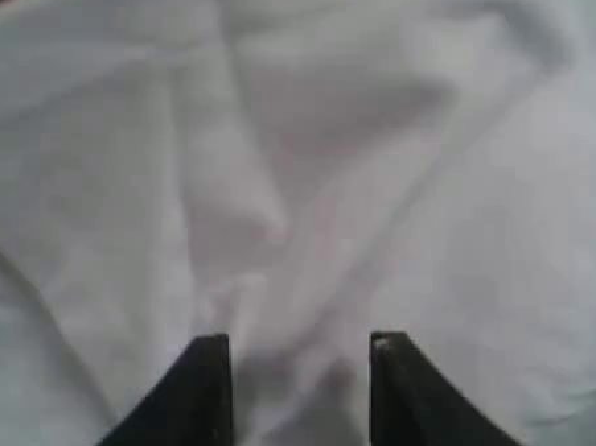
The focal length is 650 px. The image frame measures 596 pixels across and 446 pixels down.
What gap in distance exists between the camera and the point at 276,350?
167 mm

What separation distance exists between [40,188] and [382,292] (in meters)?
0.092

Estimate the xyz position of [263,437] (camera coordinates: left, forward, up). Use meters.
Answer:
(0.009, 0.171, -0.056)

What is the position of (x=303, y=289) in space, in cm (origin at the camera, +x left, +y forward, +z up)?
(-0.1, 16.4, -1.7)

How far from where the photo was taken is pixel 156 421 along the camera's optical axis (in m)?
0.087

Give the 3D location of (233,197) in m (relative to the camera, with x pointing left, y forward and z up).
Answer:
(0.016, 0.164, 0.007)

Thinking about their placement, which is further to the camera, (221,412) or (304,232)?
(304,232)

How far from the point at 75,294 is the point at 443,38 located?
0.112m

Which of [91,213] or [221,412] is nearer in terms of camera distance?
[221,412]

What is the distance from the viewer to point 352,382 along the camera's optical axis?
0.168m

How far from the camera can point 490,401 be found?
160mm

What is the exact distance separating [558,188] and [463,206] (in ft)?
0.074

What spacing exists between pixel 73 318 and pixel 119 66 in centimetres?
6.6

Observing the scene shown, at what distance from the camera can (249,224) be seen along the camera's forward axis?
16.4cm

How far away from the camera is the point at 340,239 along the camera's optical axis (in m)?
0.163

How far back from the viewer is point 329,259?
164mm

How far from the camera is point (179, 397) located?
94 mm

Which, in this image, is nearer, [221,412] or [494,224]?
[221,412]

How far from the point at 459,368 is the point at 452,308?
0.015 meters

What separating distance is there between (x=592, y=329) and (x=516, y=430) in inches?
1.21

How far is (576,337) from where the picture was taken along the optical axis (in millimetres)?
159
